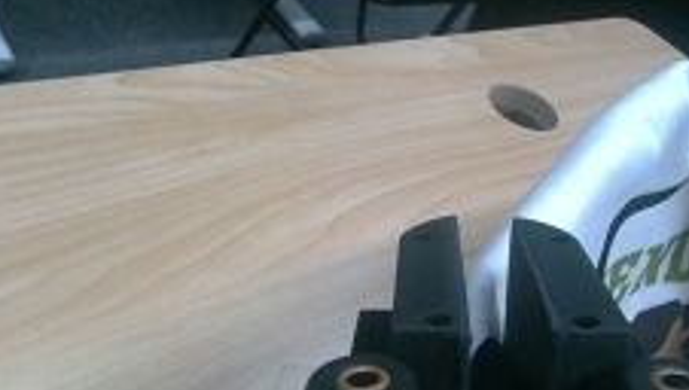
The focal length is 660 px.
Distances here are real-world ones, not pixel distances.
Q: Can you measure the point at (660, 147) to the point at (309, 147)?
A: Approximately 21.2 centimeters.
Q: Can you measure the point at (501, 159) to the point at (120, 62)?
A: Approximately 132.7 centimeters.
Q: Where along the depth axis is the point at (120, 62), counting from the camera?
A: Approximately 154.1 centimeters.
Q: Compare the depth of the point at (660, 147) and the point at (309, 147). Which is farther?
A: The point at (309, 147).
